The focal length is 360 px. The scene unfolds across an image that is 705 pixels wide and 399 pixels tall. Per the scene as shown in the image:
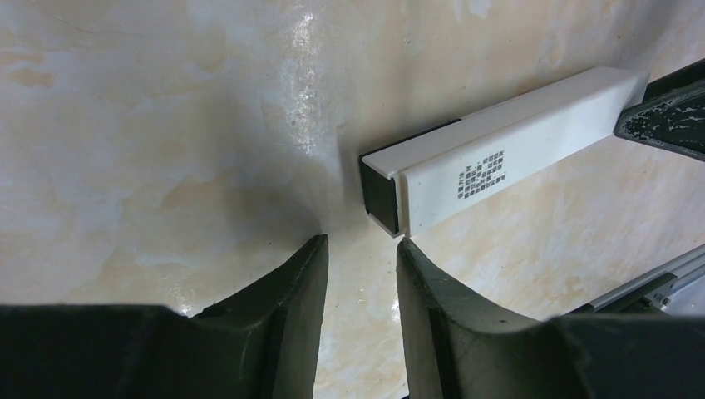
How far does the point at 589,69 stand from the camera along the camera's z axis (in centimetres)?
18.5

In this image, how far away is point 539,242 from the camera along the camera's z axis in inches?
9.77

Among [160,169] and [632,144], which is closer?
[160,169]

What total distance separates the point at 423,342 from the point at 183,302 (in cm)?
9.3

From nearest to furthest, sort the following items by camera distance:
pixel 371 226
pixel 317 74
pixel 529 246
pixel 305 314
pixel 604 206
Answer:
pixel 305 314, pixel 317 74, pixel 371 226, pixel 529 246, pixel 604 206

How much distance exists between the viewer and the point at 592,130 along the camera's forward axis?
17.1cm

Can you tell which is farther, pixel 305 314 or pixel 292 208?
pixel 292 208

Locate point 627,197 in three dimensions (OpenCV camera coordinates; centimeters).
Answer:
(22.0, -0.2, 29.0)

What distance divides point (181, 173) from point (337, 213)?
2.43 inches

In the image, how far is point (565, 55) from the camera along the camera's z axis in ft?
0.581

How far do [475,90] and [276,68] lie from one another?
3.55 inches

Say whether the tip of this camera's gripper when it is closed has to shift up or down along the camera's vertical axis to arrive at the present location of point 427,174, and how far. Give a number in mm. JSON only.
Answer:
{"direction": "up", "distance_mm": 28}

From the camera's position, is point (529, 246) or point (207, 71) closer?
point (207, 71)

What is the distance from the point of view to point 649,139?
0.174 metres

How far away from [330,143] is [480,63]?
0.247 ft

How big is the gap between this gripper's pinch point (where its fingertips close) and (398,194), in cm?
3.3

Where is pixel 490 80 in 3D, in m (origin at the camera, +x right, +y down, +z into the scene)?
(0.059, -0.053, 0.159)

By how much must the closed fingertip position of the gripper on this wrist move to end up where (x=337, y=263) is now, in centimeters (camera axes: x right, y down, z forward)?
(-1.0, 1.0, 1.3)

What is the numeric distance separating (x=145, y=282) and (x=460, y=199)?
119mm

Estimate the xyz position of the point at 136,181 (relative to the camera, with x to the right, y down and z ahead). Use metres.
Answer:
(-0.066, -0.005, 0.107)

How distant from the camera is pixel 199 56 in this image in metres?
0.101

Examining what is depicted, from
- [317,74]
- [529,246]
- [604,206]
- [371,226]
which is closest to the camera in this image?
[317,74]

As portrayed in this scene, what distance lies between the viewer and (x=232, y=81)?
0.353ft

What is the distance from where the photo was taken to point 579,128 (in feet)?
0.540

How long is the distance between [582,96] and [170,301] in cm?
19.1

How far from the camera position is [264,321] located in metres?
0.064

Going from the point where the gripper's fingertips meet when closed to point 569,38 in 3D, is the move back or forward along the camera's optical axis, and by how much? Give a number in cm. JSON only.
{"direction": "forward", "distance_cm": 2.4}
